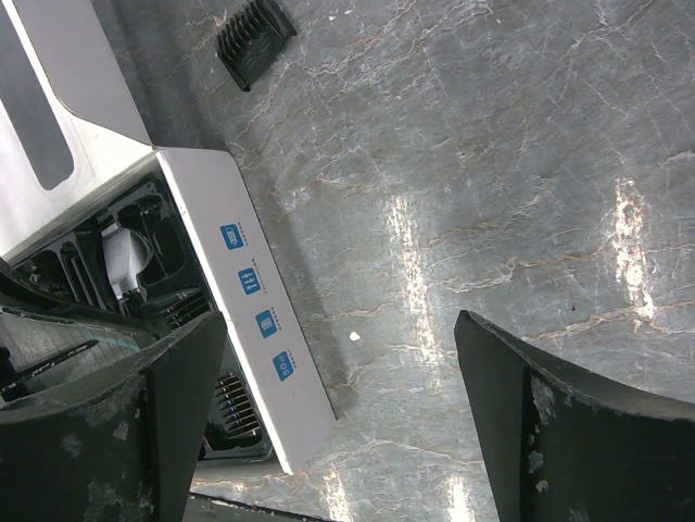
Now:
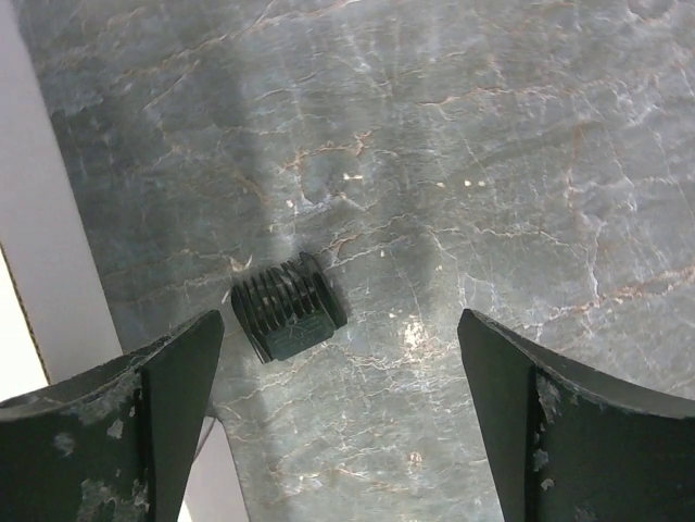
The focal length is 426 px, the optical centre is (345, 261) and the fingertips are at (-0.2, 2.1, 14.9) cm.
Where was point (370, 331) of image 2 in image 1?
[317, 39]
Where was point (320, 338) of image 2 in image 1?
[274, 52]
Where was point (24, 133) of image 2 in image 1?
out of view
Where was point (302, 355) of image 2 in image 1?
[273, 80]
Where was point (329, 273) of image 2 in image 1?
out of view
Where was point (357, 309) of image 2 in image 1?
[304, 23]
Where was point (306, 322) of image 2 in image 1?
[261, 40]
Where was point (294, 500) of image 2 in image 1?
[293, 215]
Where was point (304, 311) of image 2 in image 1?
[255, 29]
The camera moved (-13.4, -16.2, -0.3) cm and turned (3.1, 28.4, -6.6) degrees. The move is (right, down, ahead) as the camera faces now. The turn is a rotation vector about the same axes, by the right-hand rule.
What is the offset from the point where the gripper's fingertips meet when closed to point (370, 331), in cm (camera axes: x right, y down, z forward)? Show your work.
Match in image 1: (317, 39)
Lens distortion: small
With the camera's turn undone = (317, 39) rotated by (-3.1, -28.4, 6.6) degrees = (113, 21)
Disparity in y = 21 - 331 = -310 px
Pixels from centre = 21 - 261 = -240 px
Depth = (focal length * move down - pixels from centre * move ahead) / disparity = (426 * (-16.2) - (-240) * (-0.3)) / (-310) = (-6901.2 - 72) / (-310) = -6973.2 / (-310) = 22.5 cm
Right of the camera = (x - centre x) * depth / focal length = (370 - 345) * 22.5 / 426 = 1.3 cm
Down from the camera = (y - centre y) * depth / focal length = (331 - 261) * 22.5 / 426 = 3.7 cm
From the fingertips = (right, down, depth) - fingertips = (1.3, 3.7, 22.5) - (-0.2, 2.1, 14.9) = (1.5, 1.6, 7.6) cm
Between the fingers? no
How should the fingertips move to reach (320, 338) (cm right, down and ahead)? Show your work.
Match in image 1: (274, 52)
Lens distortion: small
With the camera's turn undone = (274, 52) rotated by (-3.1, -28.4, 6.6) degrees = (53, 16)
Disparity in y = 16 - 338 = -322 px
Pixels from centre = 16 - 261 = -245 px
Depth = (focal length * move down - pixels from centre * move ahead) / disparity = (426 * (-16.2) - (-245) * (-0.3)) / (-322) = (-6901.2 - 73.5) / (-322) = -6974.7 / (-322) = 21.7 cm
Right of the camera = (x - centre x) * depth / focal length = (320 - 345) * 21.7 / 426 = -1.3 cm
Down from the camera = (y - centre y) * depth / focal length = (338 - 261) * 21.7 / 426 = 3.9 cm
From the fingertips = (right, down, depth) - fingertips = (-1.3, 3.9, 21.7) - (-0.2, 2.1, 14.9) = (-1.1, 1.8, 6.8) cm
Between the fingers? no
